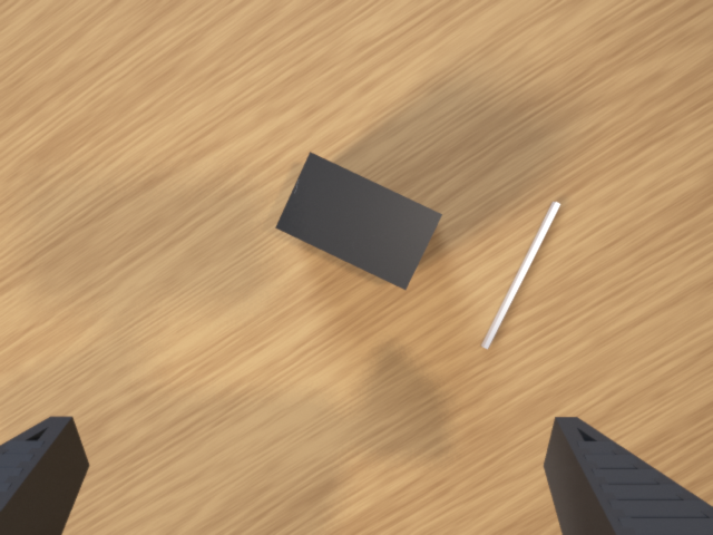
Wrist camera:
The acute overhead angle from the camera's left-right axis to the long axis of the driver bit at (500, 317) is 65°.
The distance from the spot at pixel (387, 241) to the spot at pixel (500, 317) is 8 cm.
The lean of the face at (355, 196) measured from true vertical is 90°.
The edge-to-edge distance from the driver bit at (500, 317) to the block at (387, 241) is 5 cm.
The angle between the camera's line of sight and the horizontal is 84°.
